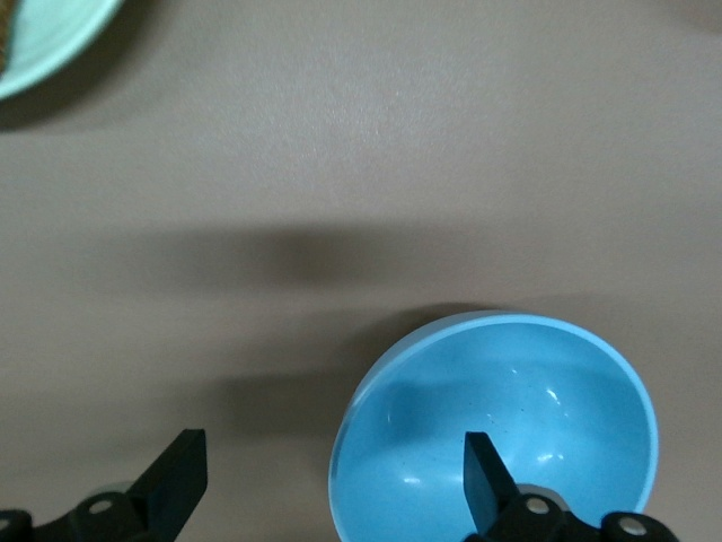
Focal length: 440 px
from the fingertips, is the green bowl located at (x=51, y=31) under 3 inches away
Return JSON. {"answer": false}
